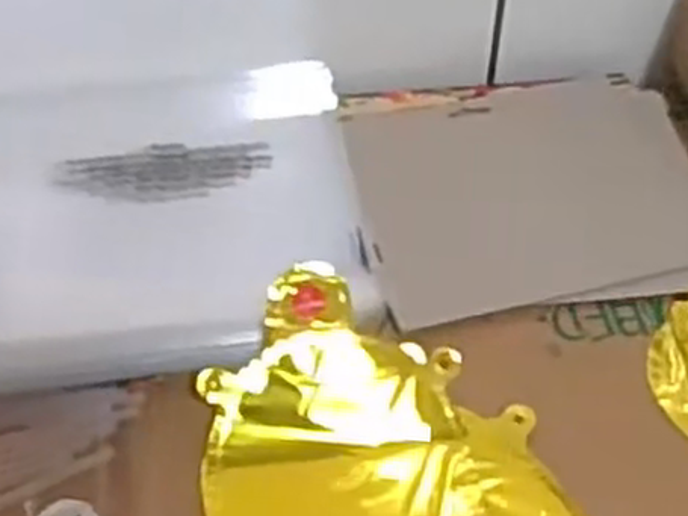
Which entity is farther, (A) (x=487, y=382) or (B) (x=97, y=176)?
(B) (x=97, y=176)

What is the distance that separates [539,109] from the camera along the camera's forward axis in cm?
66.2

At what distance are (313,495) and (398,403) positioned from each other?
6.5 cm

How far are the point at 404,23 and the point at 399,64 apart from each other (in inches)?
1.13

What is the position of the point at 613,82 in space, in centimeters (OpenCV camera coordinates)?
(17.4, -11.3, 69.6)

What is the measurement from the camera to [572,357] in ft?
1.813

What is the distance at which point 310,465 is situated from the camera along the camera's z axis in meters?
0.500

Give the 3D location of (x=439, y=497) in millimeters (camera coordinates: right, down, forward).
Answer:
(42, 107, 489)

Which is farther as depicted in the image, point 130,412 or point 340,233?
point 340,233

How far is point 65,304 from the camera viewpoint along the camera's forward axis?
55.7 centimetres

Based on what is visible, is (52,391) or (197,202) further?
(197,202)

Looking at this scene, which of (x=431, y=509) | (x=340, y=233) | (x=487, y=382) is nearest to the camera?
(x=431, y=509)

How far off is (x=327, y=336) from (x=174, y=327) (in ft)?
0.292

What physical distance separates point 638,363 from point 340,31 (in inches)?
10.76

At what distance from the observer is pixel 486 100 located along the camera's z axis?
68.6 centimetres

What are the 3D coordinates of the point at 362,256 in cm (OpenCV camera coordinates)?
(0.9, -0.1, 56.0)

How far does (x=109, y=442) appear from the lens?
51.5 cm

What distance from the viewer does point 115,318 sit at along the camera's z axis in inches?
22.10

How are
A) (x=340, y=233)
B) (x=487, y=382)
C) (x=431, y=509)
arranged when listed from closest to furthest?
(x=431, y=509)
(x=487, y=382)
(x=340, y=233)

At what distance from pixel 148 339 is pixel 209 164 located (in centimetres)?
11.4

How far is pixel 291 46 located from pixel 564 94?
0.175 metres

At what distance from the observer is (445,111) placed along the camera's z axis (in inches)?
26.62

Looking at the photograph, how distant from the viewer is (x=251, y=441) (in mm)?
505
